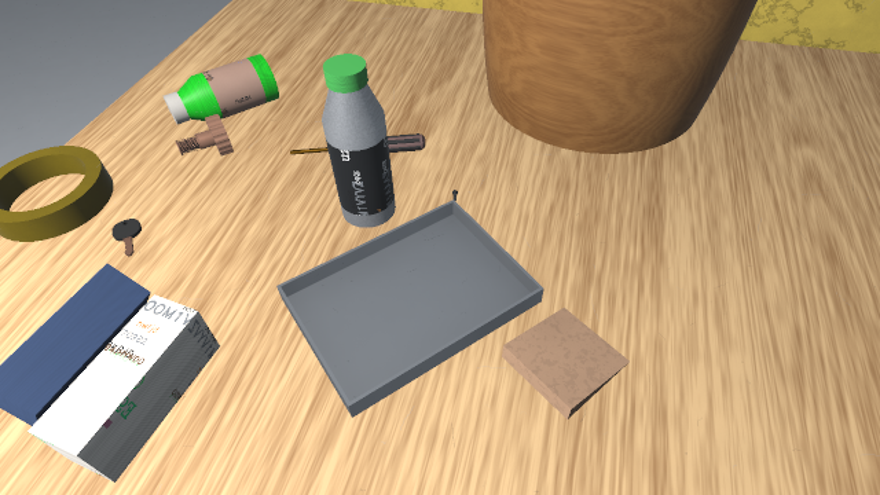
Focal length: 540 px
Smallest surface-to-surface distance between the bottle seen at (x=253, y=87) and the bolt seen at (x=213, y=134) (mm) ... 19mm
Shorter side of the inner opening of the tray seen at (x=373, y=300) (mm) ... 111mm
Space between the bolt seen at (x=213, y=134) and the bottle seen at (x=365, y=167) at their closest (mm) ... 131mm
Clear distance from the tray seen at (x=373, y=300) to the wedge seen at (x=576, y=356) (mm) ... 15mm
